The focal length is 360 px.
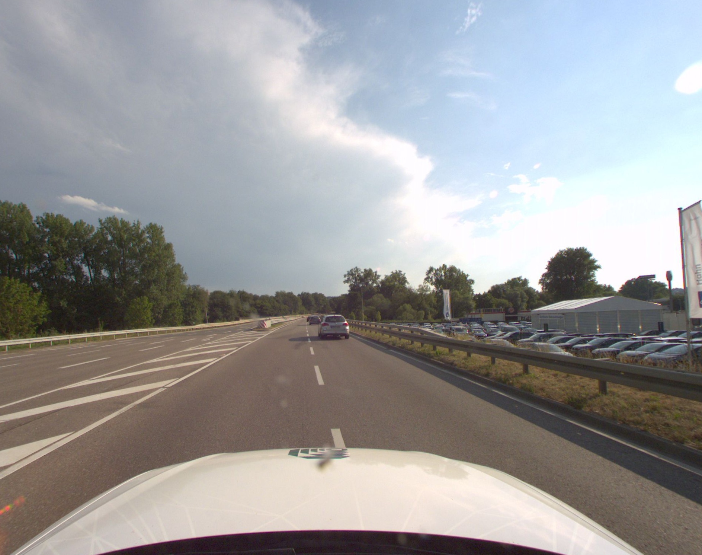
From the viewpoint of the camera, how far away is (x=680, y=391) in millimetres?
4595

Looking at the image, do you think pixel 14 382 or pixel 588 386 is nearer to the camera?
pixel 588 386

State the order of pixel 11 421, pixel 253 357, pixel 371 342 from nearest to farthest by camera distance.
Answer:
pixel 11 421 < pixel 253 357 < pixel 371 342

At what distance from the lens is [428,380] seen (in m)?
8.31

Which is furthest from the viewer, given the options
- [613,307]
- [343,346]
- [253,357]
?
[613,307]

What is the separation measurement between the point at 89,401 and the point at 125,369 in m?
4.67

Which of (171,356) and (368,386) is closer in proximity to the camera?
(368,386)

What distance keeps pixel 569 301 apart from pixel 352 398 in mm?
61986

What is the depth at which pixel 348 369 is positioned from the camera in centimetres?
980

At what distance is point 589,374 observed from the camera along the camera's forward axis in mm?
5939

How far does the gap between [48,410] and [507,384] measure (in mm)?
8277

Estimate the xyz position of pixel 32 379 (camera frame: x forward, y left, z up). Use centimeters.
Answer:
(898, 894, -279)

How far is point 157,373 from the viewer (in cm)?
902

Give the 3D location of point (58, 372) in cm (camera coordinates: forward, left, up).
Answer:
(1009, 913, -289)

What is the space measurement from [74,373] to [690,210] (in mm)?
21568

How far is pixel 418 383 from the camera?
7.92m

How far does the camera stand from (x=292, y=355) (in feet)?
43.8

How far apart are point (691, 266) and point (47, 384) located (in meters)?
21.2

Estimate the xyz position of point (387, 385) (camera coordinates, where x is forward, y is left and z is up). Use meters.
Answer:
(7.53, -0.72, -2.24)

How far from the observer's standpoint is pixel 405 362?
11353mm

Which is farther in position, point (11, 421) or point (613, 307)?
point (613, 307)

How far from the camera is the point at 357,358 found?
40.1 feet

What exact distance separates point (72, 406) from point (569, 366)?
8441mm
